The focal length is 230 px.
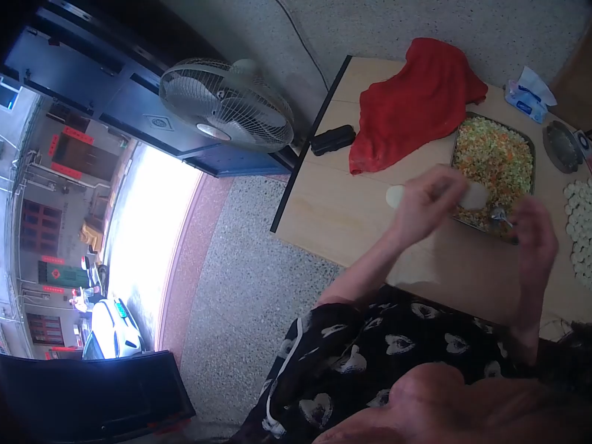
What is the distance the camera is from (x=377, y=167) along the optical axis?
0.451 metres

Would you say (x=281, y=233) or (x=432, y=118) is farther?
(x=281, y=233)

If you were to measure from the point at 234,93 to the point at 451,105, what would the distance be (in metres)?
0.527

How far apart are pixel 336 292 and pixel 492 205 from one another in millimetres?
348

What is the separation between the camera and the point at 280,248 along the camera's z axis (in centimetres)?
135.5

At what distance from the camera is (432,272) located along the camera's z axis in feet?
1.243

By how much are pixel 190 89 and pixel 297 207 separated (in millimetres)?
412

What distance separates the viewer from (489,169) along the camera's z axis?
0.989 feet

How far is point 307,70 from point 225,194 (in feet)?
3.621

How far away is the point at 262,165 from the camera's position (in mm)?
1348

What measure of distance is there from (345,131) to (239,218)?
1.159m

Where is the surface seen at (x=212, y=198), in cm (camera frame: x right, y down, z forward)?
(-63.8, -17.6, 165.6)

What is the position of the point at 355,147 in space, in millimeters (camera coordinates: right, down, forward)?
(130, -164, 473)

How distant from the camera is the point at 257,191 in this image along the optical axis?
1495mm

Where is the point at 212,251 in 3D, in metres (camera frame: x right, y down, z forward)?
(-0.610, 0.212, 1.588)

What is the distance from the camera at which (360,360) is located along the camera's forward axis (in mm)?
225

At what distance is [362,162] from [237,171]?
4.007 feet

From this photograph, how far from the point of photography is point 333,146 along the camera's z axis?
499mm

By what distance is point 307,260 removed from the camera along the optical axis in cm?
127.0
